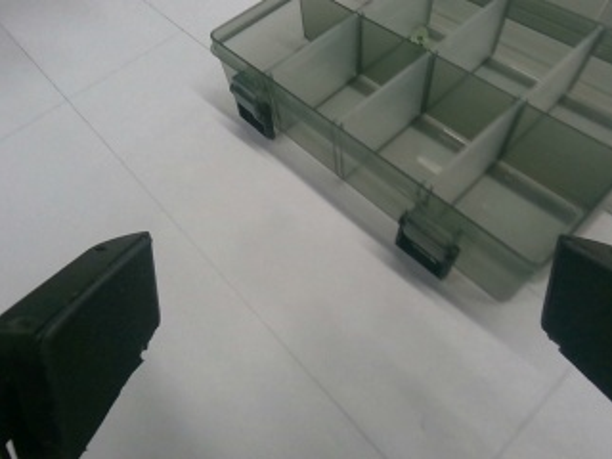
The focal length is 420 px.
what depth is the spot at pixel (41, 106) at 27.1cm
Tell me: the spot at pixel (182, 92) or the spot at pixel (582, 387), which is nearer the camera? the spot at pixel (582, 387)
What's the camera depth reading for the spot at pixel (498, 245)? 14.4cm
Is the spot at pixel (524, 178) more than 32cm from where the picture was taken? no
